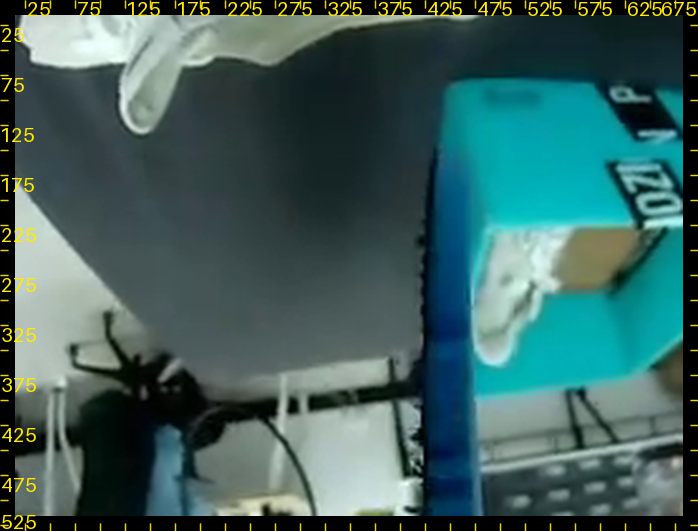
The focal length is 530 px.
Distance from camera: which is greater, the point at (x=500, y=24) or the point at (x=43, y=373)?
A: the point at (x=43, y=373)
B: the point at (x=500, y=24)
A
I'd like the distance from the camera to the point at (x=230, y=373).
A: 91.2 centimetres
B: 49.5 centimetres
A
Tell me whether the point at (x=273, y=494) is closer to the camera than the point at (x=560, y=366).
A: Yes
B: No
B
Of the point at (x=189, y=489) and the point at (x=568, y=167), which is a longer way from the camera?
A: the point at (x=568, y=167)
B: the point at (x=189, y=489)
B
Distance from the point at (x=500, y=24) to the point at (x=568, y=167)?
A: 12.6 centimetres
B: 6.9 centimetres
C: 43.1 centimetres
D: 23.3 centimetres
A
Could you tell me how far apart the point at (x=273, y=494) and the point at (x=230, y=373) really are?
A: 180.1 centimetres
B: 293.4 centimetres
A
